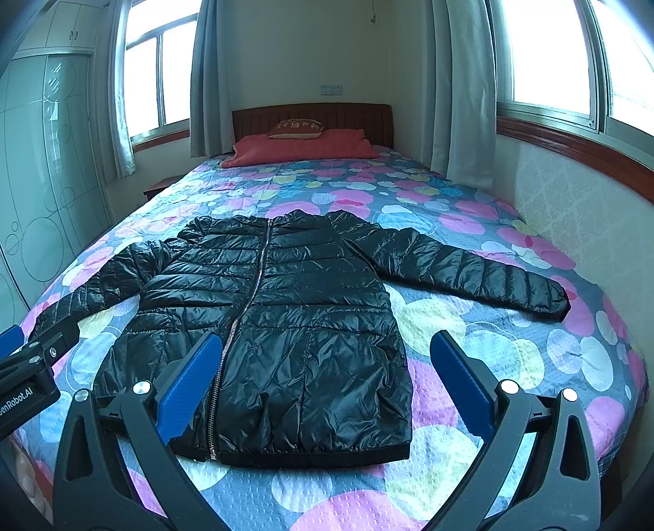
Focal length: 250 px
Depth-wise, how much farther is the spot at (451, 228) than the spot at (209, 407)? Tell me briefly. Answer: Estimated 381 millimetres.
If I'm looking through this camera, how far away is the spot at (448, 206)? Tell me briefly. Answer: It's roughly 702 millimetres from the lens.
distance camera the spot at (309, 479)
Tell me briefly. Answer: 163 millimetres from the camera.
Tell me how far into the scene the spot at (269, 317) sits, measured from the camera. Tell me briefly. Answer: It's 295 millimetres away.
